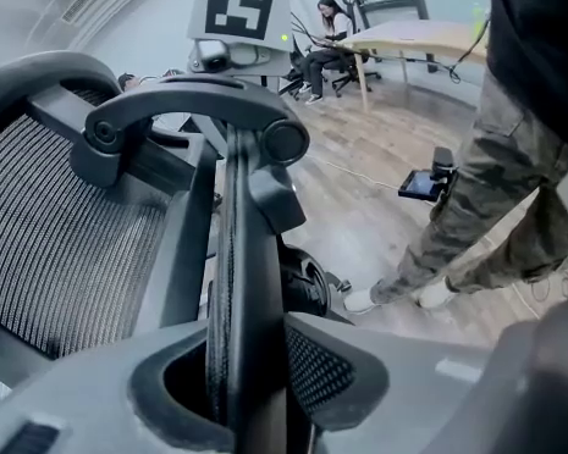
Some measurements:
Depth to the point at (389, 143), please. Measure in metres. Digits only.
1.34
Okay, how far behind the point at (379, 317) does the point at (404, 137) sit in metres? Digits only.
0.47
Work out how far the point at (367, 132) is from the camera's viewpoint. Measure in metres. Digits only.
1.50
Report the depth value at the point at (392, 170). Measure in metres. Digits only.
1.21
